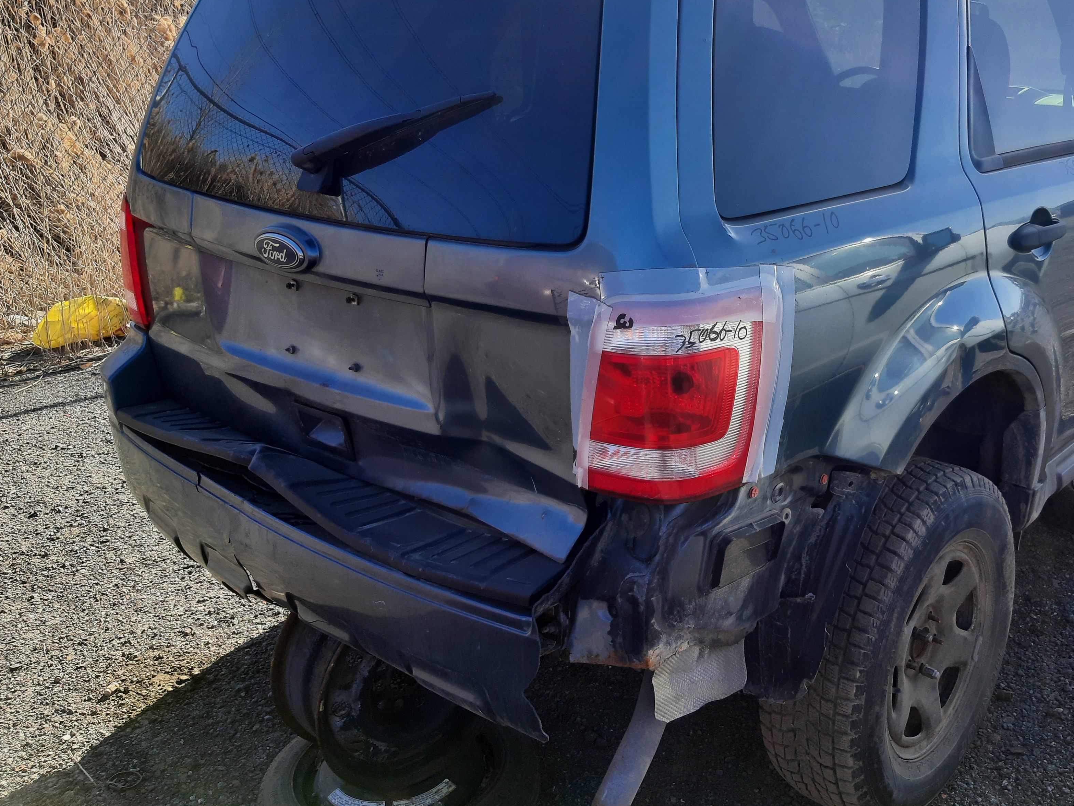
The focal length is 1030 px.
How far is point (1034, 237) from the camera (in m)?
1.98
